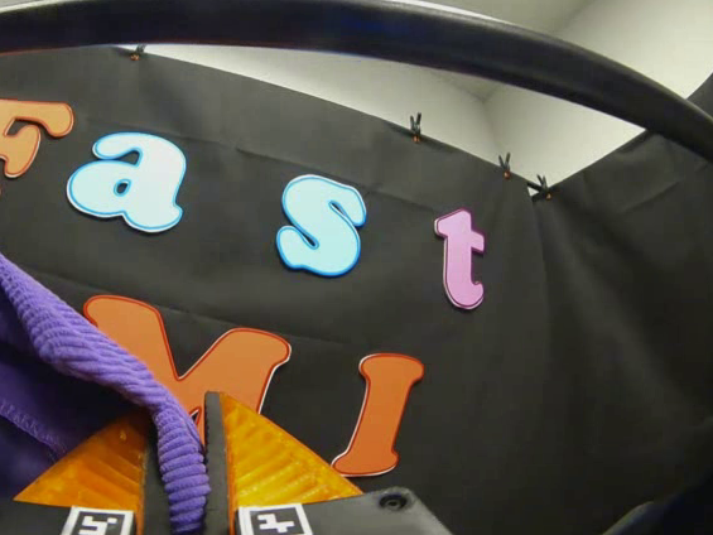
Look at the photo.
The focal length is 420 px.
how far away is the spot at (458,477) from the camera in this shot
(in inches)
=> 33.8 inches
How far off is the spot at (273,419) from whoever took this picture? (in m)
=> 0.660 meters
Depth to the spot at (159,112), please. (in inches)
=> 30.1 inches
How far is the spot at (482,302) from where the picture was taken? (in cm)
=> 107.6 centimeters
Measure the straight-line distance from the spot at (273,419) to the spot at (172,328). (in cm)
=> 25.5 centimeters
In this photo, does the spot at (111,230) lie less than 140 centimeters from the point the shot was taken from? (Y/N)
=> Y
